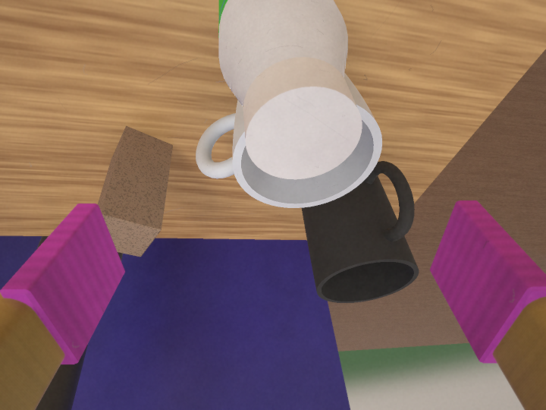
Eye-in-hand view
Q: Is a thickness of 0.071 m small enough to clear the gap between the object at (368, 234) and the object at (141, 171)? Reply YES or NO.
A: YES.
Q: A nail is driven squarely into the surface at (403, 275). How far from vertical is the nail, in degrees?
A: 90°.
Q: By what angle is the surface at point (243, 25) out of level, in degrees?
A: 72°.
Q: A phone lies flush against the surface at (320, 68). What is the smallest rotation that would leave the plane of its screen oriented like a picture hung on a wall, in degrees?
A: 0°.
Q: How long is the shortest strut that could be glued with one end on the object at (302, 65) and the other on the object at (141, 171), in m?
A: 0.114 m.
